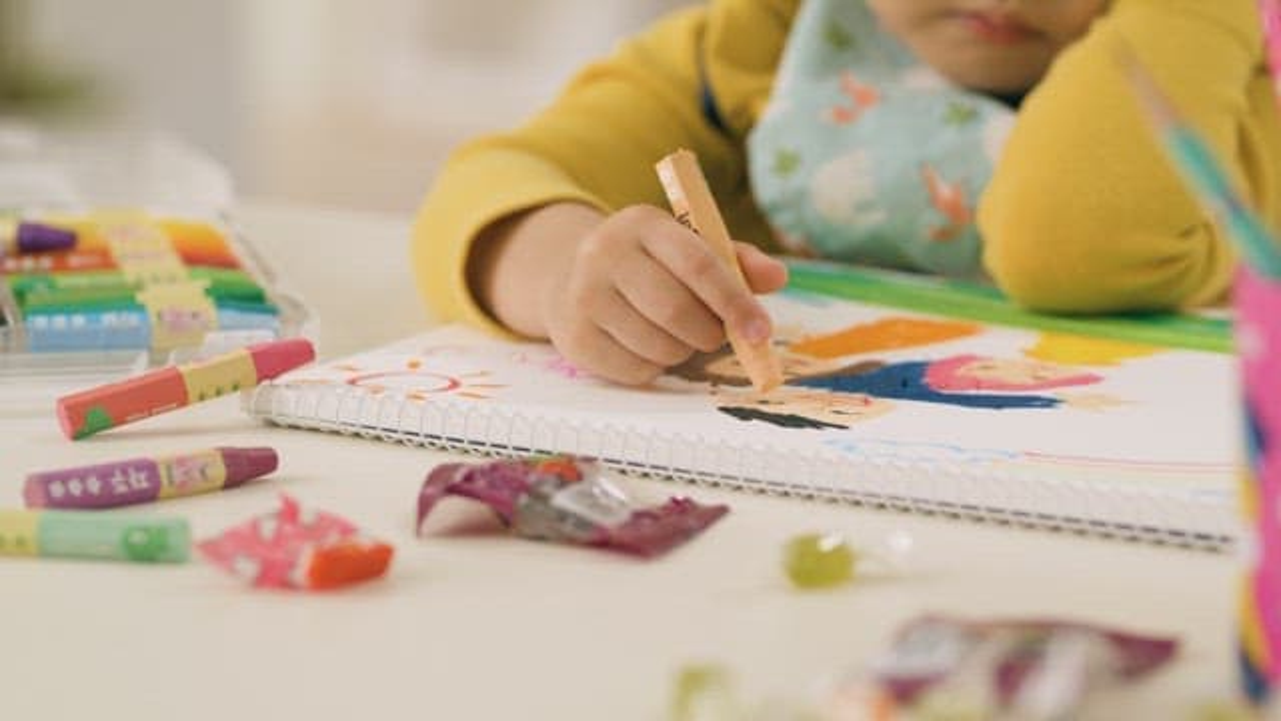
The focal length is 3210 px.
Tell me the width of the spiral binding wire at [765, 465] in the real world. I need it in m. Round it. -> 0.01 m
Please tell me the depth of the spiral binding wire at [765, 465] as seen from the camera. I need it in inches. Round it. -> 34 in
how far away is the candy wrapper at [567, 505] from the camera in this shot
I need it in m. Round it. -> 0.82 m
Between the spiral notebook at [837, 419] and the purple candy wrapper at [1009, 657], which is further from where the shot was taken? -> The spiral notebook
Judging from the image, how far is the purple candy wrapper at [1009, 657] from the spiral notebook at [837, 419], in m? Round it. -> 0.26 m
